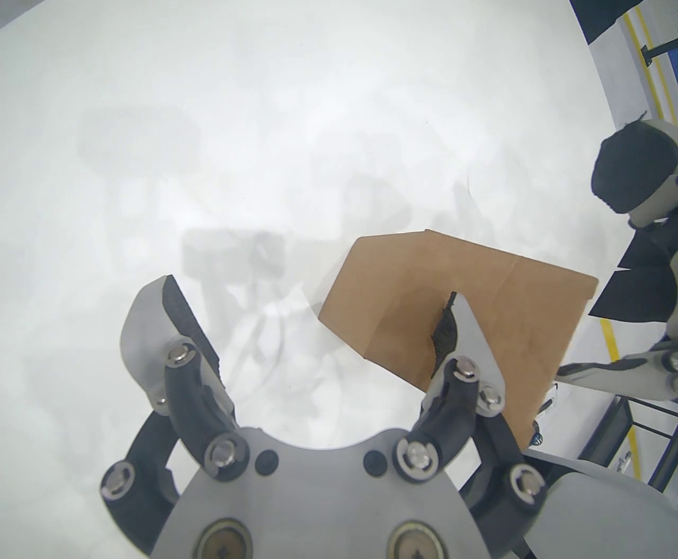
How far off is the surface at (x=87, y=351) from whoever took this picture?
155 millimetres
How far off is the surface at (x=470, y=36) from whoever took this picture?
233 millimetres
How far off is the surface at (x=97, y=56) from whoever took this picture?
136 millimetres
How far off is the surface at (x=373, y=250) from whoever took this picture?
184 millimetres
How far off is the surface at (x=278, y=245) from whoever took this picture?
192 millimetres
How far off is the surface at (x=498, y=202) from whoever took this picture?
268 millimetres
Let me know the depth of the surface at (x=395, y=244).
167 millimetres
